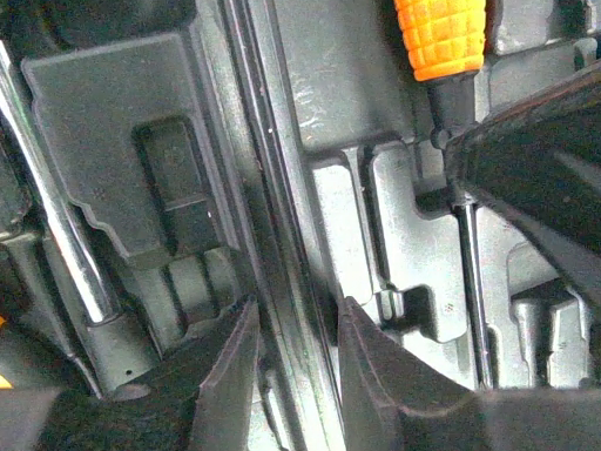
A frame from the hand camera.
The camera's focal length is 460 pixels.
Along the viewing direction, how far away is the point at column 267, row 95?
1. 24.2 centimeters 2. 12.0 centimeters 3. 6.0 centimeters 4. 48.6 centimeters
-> 2
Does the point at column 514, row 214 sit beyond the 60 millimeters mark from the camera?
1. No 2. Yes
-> 2
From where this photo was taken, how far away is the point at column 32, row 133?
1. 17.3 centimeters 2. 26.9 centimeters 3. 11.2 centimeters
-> 3
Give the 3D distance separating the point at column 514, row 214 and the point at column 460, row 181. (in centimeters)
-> 1.9 centimeters
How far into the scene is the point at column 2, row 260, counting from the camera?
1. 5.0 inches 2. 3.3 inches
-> 1
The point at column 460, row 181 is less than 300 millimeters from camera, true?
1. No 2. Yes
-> 2
